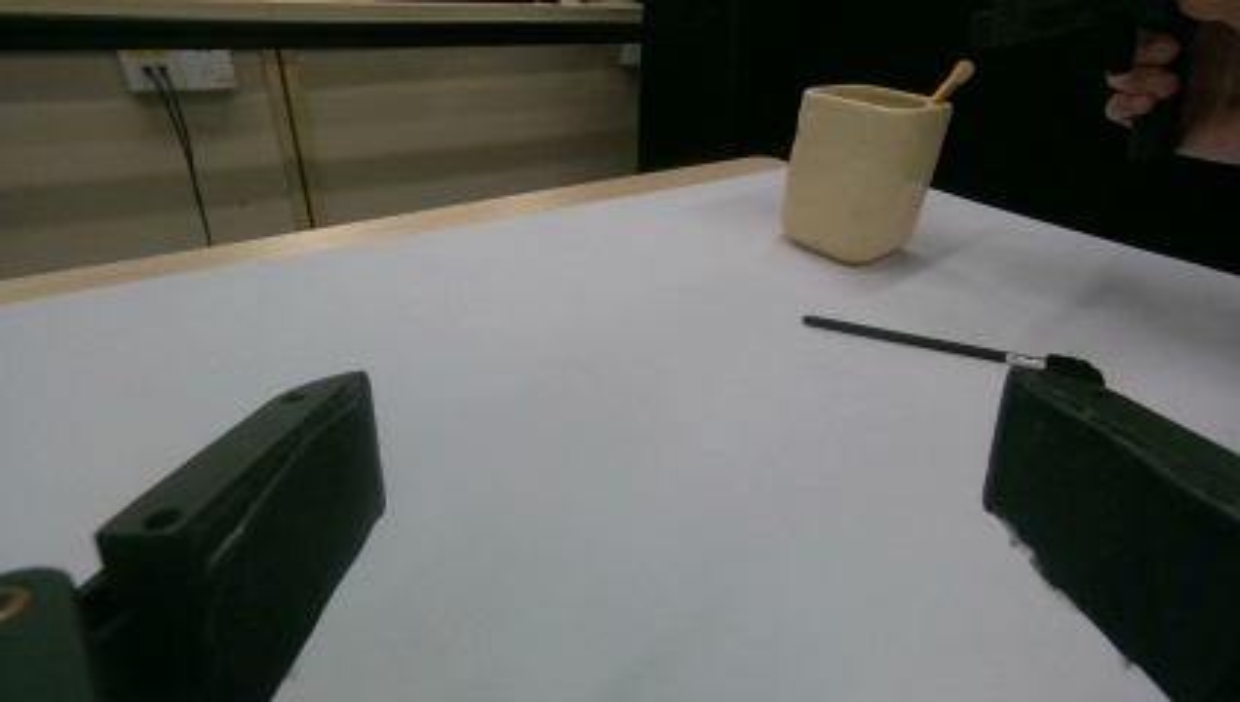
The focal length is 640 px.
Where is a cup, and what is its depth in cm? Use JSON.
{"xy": [855, 176], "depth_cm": 43.0}
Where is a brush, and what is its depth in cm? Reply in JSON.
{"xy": [937, 343], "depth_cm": 36.6}
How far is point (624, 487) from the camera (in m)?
0.255
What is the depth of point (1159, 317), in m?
0.421
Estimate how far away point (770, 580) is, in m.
0.220
